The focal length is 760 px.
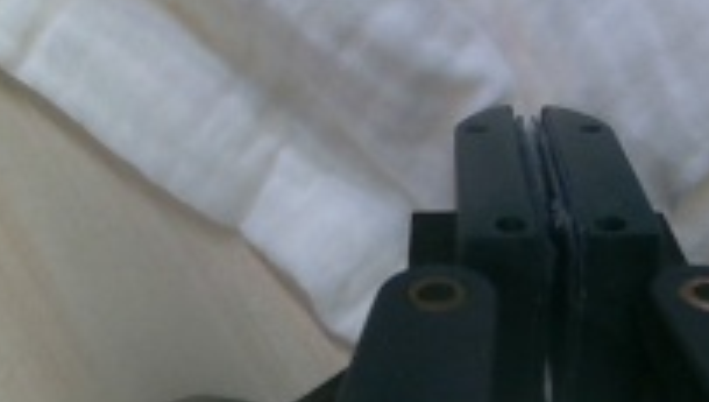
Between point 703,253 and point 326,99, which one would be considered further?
point 326,99

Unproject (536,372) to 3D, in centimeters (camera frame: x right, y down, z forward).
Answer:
(1.9, 1.8, 7.8)

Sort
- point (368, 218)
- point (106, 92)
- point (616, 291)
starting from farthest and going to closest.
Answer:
1. point (106, 92)
2. point (368, 218)
3. point (616, 291)

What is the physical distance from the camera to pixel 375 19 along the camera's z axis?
11.3 centimetres

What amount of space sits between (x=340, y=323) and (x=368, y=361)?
0.039 metres

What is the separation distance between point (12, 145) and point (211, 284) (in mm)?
48

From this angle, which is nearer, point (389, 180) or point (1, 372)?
point (389, 180)

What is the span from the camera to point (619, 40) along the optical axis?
105 millimetres

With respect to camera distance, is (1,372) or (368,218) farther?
(1,372)

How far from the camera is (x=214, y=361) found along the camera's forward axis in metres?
0.117

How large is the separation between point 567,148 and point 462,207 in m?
0.017

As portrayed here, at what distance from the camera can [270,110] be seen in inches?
4.63

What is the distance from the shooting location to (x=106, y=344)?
12.2 centimetres

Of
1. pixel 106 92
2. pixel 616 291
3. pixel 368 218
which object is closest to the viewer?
pixel 616 291

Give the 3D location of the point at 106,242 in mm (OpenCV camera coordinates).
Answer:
(-39, 6, 129)

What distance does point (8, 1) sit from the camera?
142 millimetres

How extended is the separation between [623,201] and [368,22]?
0.171 feet

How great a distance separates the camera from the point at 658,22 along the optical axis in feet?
0.341

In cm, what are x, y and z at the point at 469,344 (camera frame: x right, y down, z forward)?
(1.0, 1.2, 6.4)

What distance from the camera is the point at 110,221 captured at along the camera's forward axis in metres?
0.130

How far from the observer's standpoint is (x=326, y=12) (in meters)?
0.116

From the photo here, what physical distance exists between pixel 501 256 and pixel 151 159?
0.069 metres
